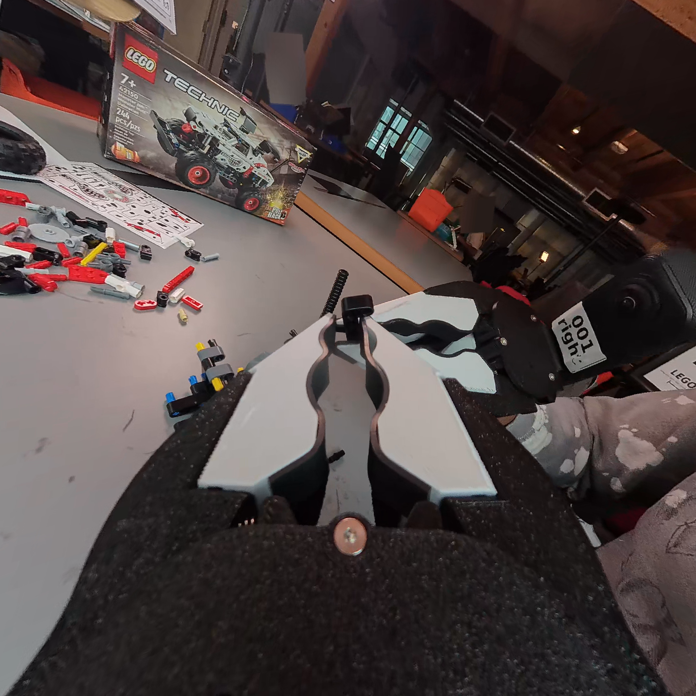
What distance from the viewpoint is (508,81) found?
4068 mm

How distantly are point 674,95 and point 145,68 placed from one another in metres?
4.315

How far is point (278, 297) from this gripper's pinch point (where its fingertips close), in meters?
0.233

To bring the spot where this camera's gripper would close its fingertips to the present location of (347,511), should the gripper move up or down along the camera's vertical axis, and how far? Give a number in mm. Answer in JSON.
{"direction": "down", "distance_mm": 129}

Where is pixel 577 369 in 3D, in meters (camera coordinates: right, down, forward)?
(0.150, 0.014, 0.191)

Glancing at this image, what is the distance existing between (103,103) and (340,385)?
44.7 centimetres

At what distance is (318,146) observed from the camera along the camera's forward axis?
3024mm

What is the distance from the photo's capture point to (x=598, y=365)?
0.177 meters

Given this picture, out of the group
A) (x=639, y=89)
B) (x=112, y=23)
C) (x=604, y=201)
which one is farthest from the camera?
(x=604, y=201)

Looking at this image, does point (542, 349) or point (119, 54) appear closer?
point (542, 349)

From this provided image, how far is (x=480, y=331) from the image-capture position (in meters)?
0.200

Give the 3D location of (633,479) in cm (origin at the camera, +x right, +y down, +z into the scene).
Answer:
(28.5, 13.2, 29.2)

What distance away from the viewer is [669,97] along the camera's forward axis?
102.89 inches

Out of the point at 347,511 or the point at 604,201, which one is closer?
the point at 347,511

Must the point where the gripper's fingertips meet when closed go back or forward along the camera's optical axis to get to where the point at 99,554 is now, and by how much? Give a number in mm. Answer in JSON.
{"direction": "back", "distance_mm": 100}

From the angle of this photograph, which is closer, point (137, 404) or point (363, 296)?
point (363, 296)

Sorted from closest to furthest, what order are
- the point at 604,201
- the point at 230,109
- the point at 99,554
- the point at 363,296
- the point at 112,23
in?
the point at 99,554 < the point at 363,296 < the point at 112,23 < the point at 230,109 < the point at 604,201

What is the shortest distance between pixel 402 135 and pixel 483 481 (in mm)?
5870

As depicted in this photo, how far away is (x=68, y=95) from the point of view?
1559 millimetres

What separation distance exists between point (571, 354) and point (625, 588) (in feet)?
0.524

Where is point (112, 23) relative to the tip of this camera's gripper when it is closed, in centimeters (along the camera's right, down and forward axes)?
(-25.2, -33.2, 15.9)

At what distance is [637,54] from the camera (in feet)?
8.525

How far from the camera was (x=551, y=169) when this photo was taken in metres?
4.935

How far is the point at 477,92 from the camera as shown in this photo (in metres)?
4.405

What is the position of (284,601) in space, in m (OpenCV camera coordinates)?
(-0.010, 0.038, 0.044)

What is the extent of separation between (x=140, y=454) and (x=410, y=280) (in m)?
0.617

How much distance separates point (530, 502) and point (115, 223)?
0.388 m
